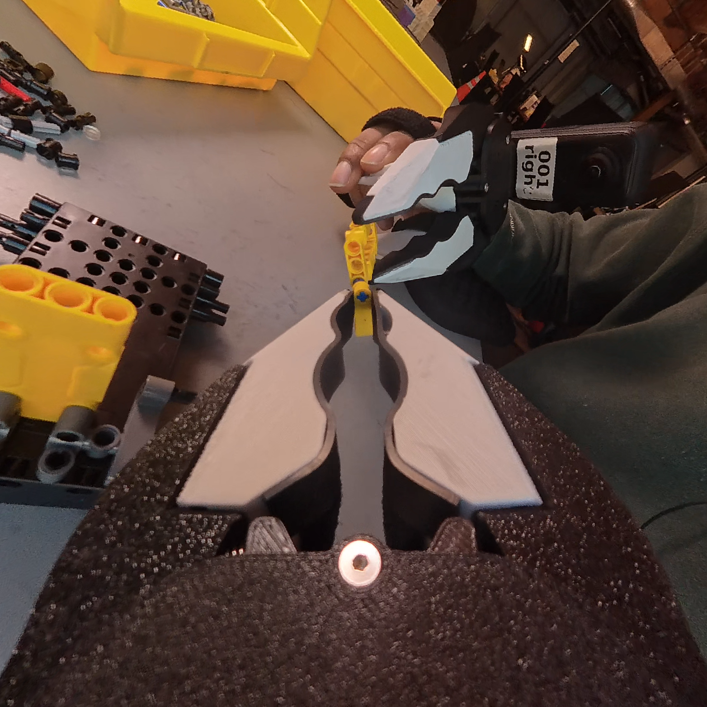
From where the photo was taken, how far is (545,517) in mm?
63

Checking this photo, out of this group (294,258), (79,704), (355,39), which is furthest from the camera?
(355,39)

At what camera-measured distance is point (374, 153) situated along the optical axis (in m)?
0.19

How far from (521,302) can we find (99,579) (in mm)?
454

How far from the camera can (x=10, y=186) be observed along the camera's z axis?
0.532 ft

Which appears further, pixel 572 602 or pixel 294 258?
pixel 294 258

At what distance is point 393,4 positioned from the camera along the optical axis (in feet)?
3.23

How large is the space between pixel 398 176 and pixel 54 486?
0.17 meters

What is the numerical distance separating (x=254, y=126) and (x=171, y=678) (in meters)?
0.36

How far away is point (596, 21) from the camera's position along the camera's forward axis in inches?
171.75

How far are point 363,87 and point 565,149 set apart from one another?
254 millimetres

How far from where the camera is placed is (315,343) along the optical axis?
10.5 cm

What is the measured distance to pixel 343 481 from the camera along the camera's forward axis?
192 mm

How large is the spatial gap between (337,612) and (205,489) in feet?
0.11

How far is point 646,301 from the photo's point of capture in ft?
0.96

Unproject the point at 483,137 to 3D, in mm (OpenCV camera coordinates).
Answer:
(79, -132, 210)

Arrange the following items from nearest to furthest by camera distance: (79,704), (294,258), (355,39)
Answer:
1. (79,704)
2. (294,258)
3. (355,39)

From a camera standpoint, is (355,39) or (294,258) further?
(355,39)

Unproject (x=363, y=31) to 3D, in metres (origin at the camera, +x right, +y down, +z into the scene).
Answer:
(0.010, -0.317, 0.339)

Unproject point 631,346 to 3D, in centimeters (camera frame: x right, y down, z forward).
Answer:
(20.6, -0.6, 25.9)

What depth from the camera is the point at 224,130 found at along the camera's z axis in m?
0.28

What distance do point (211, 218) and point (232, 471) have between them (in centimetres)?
19.9
